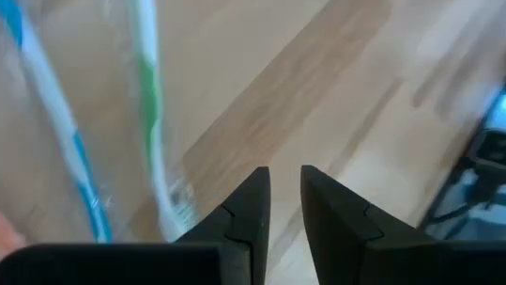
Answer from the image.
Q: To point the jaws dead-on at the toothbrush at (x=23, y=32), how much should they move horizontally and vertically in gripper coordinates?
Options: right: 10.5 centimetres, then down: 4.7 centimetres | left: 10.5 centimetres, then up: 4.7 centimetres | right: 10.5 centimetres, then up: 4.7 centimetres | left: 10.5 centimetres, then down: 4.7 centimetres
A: left: 10.5 centimetres, then up: 4.7 centimetres
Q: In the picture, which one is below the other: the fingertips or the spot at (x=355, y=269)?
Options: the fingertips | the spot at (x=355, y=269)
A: the spot at (x=355, y=269)
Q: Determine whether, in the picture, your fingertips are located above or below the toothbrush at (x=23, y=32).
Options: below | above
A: below
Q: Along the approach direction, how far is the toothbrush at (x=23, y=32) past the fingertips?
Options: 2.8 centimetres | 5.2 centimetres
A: 2.8 centimetres
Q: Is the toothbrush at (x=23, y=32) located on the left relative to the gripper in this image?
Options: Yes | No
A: Yes
